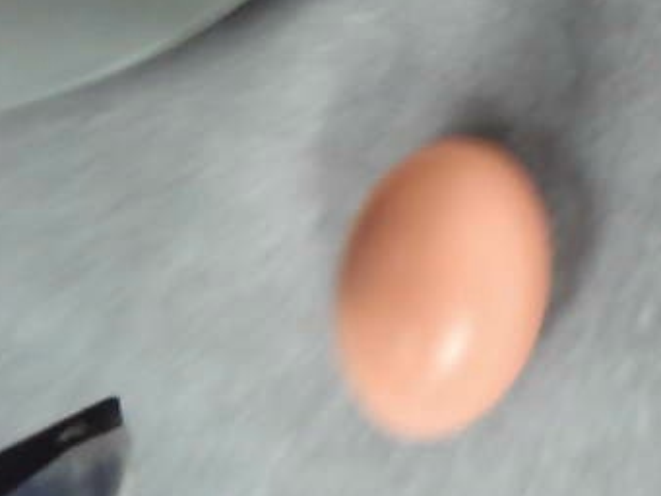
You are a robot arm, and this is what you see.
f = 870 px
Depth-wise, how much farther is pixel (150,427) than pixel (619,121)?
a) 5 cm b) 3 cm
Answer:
b
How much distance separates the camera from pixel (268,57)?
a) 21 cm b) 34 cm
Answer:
a
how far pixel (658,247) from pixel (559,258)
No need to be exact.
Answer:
2 cm
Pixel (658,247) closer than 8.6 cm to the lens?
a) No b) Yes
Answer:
a
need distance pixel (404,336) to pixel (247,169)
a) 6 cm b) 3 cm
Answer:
a
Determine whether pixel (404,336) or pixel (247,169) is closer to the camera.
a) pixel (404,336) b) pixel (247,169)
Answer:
a
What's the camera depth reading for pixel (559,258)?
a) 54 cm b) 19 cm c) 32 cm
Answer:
b
